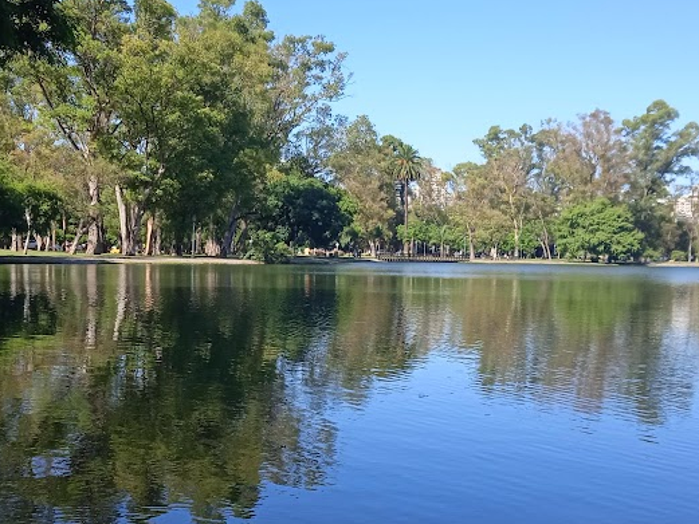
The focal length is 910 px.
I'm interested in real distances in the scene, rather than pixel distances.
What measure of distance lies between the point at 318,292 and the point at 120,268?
80.5 feet

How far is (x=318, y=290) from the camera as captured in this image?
44406mm

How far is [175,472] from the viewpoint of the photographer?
31.3 feet

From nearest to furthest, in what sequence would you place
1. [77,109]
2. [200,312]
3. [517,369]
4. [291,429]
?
[291,429]
[517,369]
[200,312]
[77,109]

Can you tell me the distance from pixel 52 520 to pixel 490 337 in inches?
723

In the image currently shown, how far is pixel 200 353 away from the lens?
19025 millimetres

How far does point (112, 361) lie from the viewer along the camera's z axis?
1723cm

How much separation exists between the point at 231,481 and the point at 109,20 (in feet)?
211

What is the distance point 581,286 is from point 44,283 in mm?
33537

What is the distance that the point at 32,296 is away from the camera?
32988 mm

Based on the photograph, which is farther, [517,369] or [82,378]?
[517,369]

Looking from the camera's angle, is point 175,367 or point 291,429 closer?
point 291,429

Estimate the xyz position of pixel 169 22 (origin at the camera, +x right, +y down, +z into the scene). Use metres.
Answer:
(-14.47, -19.27, 72.63)

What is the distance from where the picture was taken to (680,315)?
3532cm

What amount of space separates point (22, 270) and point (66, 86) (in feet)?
63.5

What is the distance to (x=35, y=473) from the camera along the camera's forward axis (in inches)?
361

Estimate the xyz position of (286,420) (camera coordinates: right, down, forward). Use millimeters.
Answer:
(-893, 2228, 12697)

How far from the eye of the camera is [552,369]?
19040 mm

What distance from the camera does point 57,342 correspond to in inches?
778

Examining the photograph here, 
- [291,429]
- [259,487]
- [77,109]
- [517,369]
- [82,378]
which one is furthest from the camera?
[77,109]

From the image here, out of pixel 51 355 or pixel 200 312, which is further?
pixel 200 312

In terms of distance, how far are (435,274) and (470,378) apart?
57.6m

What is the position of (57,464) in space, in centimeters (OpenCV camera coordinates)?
(-315, 218, 956)
